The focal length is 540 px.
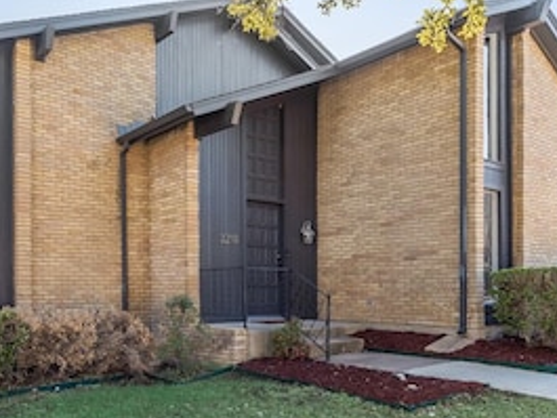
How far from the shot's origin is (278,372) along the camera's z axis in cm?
777

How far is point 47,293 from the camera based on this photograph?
833cm

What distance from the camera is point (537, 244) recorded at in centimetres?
1171

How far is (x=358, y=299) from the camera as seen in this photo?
11.5 m

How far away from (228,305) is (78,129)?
14.7ft

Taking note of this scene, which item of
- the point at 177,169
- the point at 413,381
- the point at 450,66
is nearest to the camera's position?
the point at 413,381

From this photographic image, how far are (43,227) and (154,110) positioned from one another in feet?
11.5

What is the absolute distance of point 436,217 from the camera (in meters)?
10.7

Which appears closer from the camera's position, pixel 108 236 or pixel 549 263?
pixel 108 236

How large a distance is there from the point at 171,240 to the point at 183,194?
2.71 feet

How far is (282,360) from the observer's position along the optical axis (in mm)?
8621

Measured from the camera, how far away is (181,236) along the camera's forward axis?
9.07 meters

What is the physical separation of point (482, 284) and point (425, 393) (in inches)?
155

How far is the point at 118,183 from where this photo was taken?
32.3 ft

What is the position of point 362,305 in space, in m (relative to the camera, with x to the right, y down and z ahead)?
(1.55, 2.00, 11.38)

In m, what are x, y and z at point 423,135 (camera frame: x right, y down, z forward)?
(2.43, -1.22, 11.16)

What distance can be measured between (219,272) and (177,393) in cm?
414

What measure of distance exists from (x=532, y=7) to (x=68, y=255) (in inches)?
372

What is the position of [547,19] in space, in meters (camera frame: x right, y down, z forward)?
(4.65, -3.31, 12.24)

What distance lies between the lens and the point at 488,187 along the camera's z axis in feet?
36.6

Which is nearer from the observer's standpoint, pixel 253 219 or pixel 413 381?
pixel 413 381

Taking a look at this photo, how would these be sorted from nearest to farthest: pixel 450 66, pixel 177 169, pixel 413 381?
pixel 413 381, pixel 177 169, pixel 450 66

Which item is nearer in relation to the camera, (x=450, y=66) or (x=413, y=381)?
(x=413, y=381)
